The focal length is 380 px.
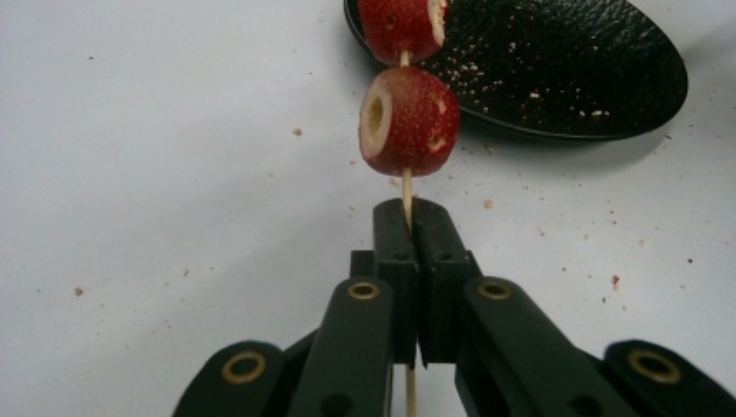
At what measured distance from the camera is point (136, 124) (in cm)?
17.7

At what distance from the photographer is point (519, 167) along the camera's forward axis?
190mm

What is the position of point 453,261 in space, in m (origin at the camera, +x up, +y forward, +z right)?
(-0.011, 0.076, 0.017)

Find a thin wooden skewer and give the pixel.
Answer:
[407, 186]

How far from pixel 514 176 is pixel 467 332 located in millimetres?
133

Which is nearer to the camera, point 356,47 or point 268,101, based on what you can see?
point 268,101

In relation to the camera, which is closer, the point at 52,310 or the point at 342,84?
the point at 52,310

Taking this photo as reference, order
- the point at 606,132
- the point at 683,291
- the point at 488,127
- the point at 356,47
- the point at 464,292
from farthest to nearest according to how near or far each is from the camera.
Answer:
the point at 356,47, the point at 488,127, the point at 606,132, the point at 683,291, the point at 464,292

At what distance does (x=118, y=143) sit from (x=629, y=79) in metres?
0.28

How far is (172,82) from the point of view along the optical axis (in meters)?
0.20

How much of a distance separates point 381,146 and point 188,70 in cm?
16.3

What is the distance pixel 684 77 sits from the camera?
0.709 feet

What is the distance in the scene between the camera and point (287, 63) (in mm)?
217

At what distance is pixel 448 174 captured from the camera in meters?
0.18

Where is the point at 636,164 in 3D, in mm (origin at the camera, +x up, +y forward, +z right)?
(24, 202, 145)

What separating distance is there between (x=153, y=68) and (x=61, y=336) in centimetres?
14.2

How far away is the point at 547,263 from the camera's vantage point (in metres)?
0.16

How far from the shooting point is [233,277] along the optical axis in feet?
0.46
